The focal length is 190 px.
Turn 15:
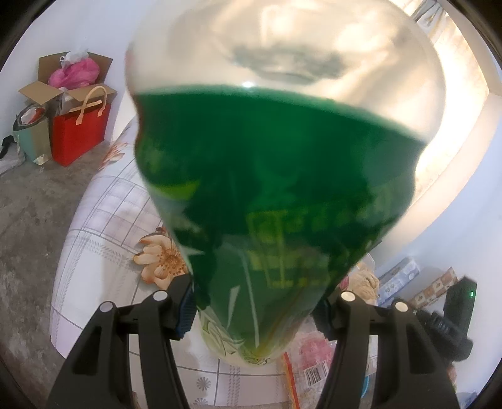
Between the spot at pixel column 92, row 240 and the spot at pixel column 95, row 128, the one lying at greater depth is the spot at pixel column 95, row 128.
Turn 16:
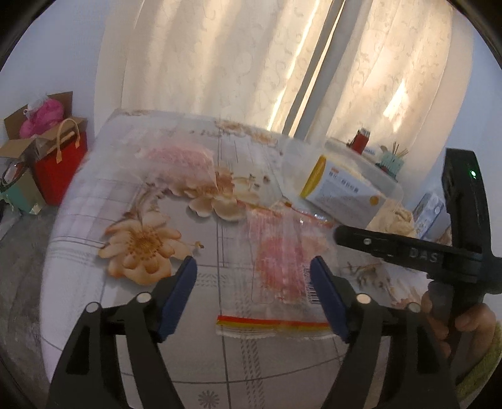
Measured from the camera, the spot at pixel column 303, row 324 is 119 mm away.
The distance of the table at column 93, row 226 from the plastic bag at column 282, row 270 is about 163 mm.
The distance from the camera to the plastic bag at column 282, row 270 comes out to 154 mm.
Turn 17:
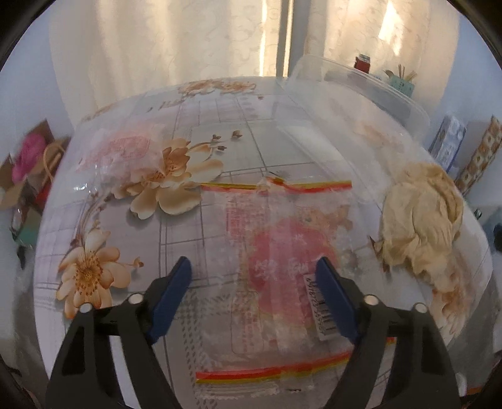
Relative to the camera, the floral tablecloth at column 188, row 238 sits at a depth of 125 mm.
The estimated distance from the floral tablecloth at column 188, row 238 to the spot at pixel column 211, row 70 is 936 mm.
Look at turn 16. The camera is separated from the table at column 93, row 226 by 119 mm.
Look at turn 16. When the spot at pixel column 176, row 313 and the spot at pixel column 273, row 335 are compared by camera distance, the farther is the spot at pixel column 273, row 335.
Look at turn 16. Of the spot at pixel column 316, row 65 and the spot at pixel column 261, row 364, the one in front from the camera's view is the spot at pixel column 261, row 364.
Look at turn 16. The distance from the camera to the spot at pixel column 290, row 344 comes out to 104 mm.
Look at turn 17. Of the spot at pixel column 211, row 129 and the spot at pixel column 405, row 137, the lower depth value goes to the spot at pixel column 211, row 129.
